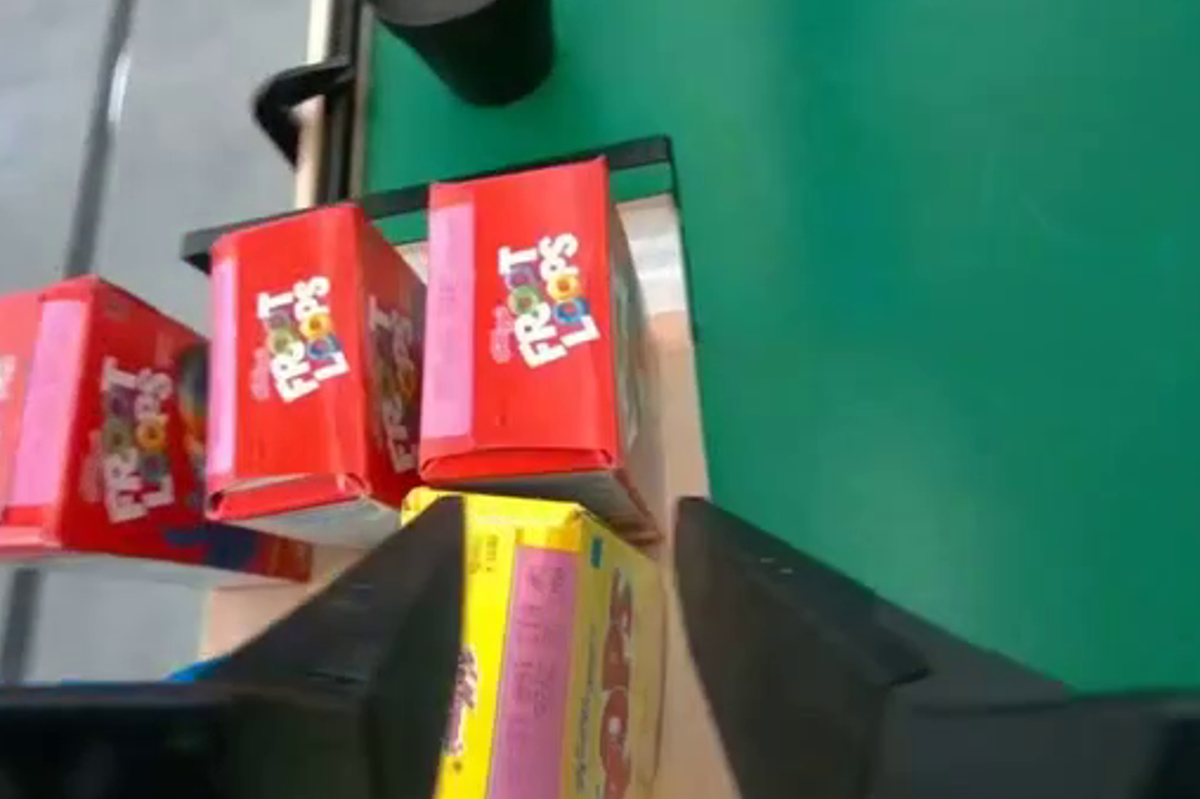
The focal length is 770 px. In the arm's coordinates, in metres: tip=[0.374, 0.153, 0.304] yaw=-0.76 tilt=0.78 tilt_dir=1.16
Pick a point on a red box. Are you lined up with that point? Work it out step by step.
Red box: at (74, 462)
Going straight down, the gripper lands at: (724, 644)
Error right in the image ≈ -0.135 m
Error up in the image ≈ 0.032 m
Image right, in the arm's axes = (cos(yaw), sin(yaw)) = (cos(-0.76), sin(-0.76)) = (0.725, -0.689)
Image up, in the arm's axes = (-sin(yaw), cos(yaw)) = (0.689, 0.725)
Move = error right × image right + error up × image up = -0.135 × (0.725, -0.689) + 0.032 × (0.689, 0.725) = (-0.076, 0.116) m
Goal = tip + move = (0.374, 0.153) + (-0.076, 0.116) = (0.298, 0.269) m
Length of the move = √((-0.076)² + 0.116²) = 0.139 m
Lined up (within 0.02 m)? 0.139 ≥ 0.02, so no
